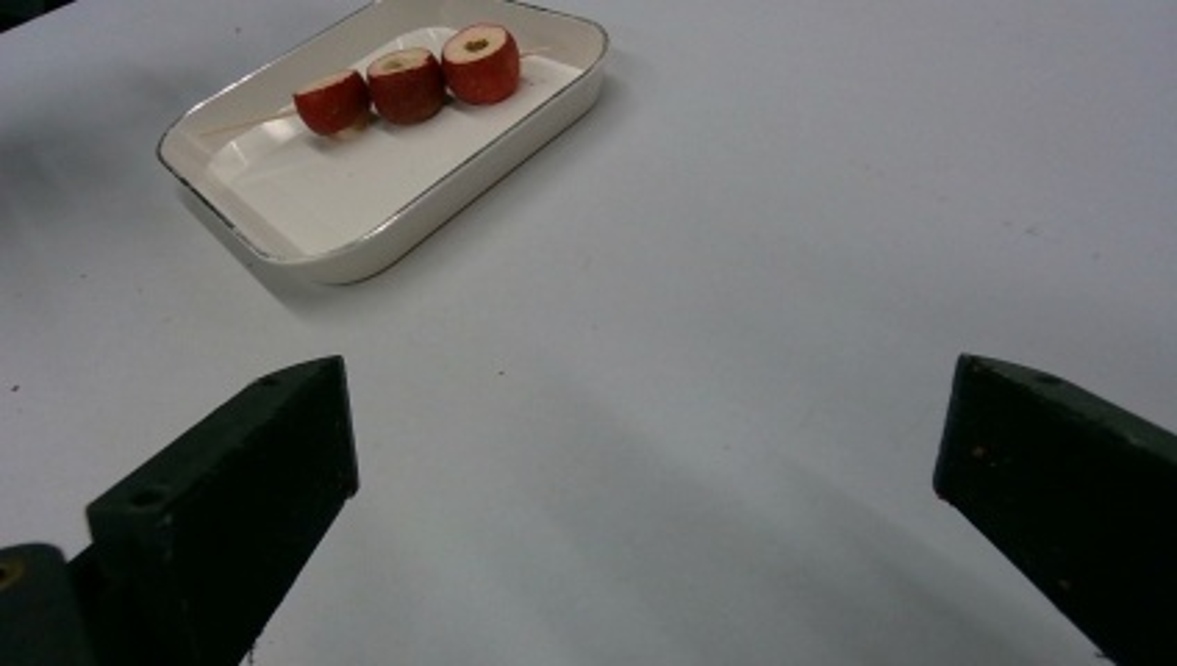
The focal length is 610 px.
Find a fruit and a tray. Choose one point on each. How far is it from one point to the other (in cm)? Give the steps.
Fruit: at (406, 84), depth ≈ 23.3 cm
Tray: at (420, 209), depth ≈ 18.6 cm
Difference in the image plane ≈ 6.1 cm
Depth difference = 23.3 - 18.6 = 4.7 cm
Straight-line distance = sqrt(difference in the image plane^2 + depth difference^2) = sqrt(6.1^2 + 4.7^2) = 7.7 cm
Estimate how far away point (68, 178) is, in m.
0.284
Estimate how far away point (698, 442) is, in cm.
13.7
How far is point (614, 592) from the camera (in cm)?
12.0
